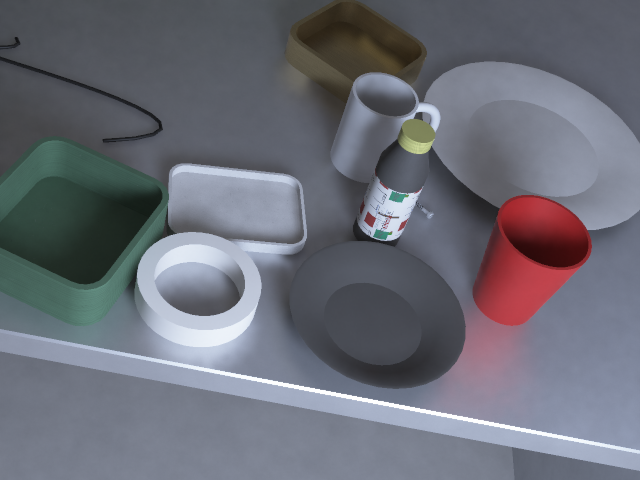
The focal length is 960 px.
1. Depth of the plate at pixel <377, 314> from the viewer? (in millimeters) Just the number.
848
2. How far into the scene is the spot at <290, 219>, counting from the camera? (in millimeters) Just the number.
900
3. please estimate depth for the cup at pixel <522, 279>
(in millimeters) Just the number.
822
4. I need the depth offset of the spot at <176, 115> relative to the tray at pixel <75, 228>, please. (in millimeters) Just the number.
129
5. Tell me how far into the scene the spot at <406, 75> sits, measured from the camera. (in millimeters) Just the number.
1054
